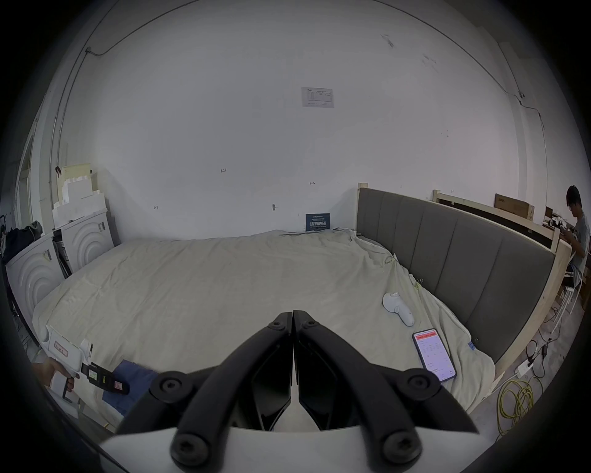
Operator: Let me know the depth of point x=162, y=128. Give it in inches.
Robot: The camera is separated from point x=162, y=128 by 35.9 inches.
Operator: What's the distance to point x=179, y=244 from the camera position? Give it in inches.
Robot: In this image, the depth of point x=179, y=244 is roughly 41.0 inches.
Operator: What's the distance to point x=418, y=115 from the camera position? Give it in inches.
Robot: The camera is separated from point x=418, y=115 by 39.6 inches.
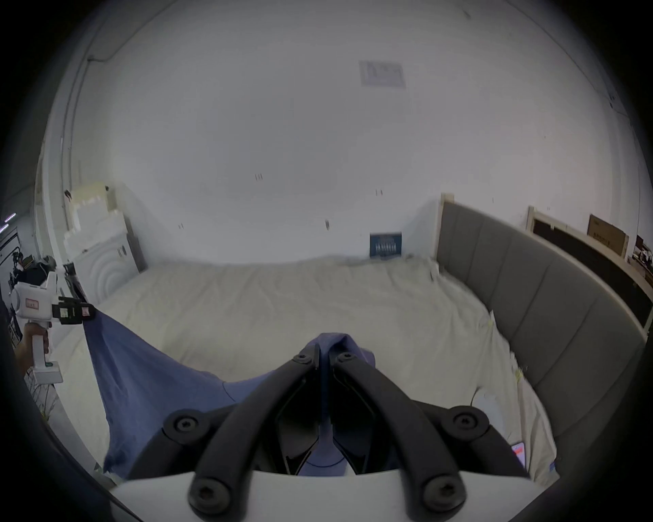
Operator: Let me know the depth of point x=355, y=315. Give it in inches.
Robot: The camera is separated from point x=355, y=315 by 23.5 inches.
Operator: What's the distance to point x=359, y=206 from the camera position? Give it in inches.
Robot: In this image, the depth of point x=359, y=206 is roughly 37.4 inches.
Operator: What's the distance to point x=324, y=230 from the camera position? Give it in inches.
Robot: The camera is separated from point x=324, y=230 by 39.9 inches.
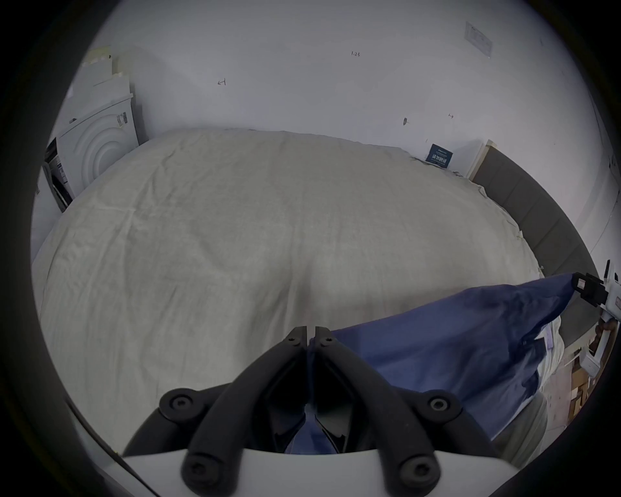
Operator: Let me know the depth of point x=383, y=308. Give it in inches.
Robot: The camera is separated from point x=383, y=308 by 9.7 inches.
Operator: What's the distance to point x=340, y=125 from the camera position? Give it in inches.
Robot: In this image, the depth of point x=340, y=125 is roughly 31.7 inches.
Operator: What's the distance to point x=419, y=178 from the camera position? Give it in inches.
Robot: The camera is separated from point x=419, y=178 by 23.3 inches.
